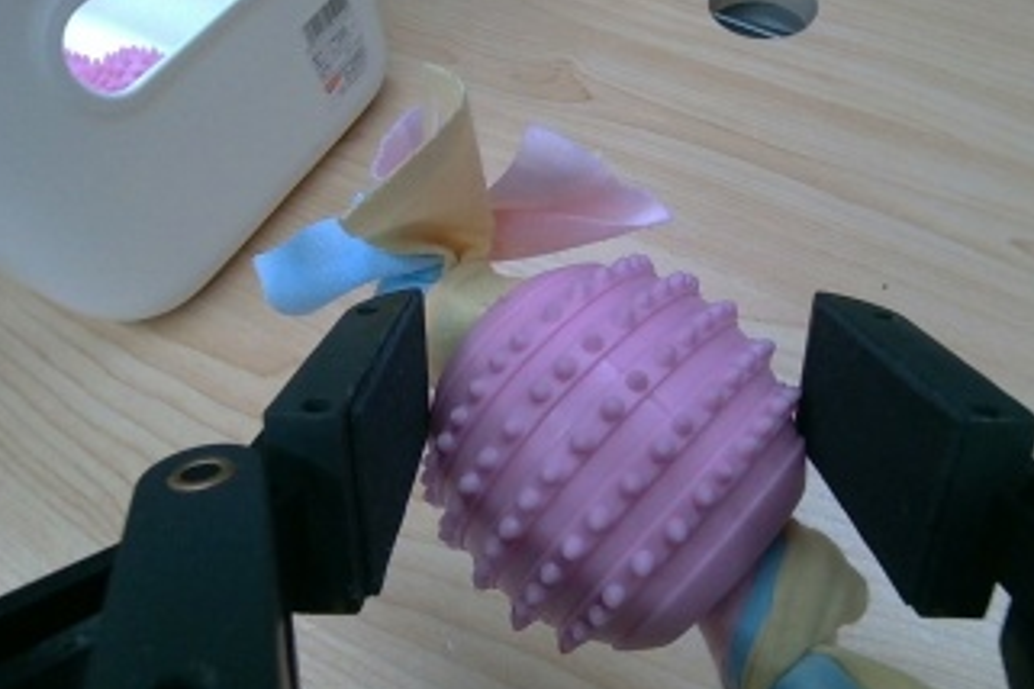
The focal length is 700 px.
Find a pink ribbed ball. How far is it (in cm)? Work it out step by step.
Location: (613, 462)
Edge pixels: (479, 321), (737, 579)
Size in the image = √((737 − 479)² + (579 − 321)²) = 365 px
True size ≈ 4.5 cm
Depth = focal length × true size ÷ size in the image = 700 × 4.5 ÷ 365 = 8.6 cm
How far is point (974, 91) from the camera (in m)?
0.290
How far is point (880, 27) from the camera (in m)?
0.313
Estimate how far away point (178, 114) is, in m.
0.214
